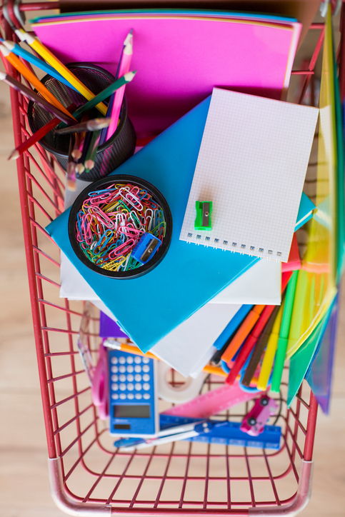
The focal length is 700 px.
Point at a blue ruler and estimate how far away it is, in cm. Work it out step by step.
Location: (217, 434)
Endpoints: (117, 440), (280, 437)
Size in the image = sqrt((280 - 117)^2 + (440 - 437)^2) = 163 px
True size ≈ 19.9 cm
Depth = focal length * true size / size in the image = 700 * 19.9 / 163 = 85.5 cm
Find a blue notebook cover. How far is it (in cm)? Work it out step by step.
Location: (181, 258)
Endpoints: (147, 350), (203, 101)
Size in the image = sqrt((203 - 147)^2 + (350 - 101)^2) = 255 px
True size ≈ 24.9 cm
Depth = focal length * true size / size in the image = 700 * 24.9 / 255 = 68.4 cm
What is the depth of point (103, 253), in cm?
66.0
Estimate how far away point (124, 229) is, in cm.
65.9
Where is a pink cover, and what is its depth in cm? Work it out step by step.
Location: (180, 59)
Endpoints: (41, 40), (291, 63)
Size in the image = sqrt((291 - 41)^2 + (63 - 40)^2) = 251 px
True size ≈ 23.3 cm
Depth = focal length * true size / size in the image = 700 * 23.3 / 251 = 65.0 cm
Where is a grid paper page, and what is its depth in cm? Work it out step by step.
Location: (251, 173)
Endpoints: (237, 251), (264, 98)
Size in the image = sqrt((264 - 237)^2 + (251 - 98)^2) = 155 px
True size ≈ 14.9 cm
Depth = focal length * true size / size in the image = 700 * 14.9 / 155 = 67.3 cm
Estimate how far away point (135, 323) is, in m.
0.685
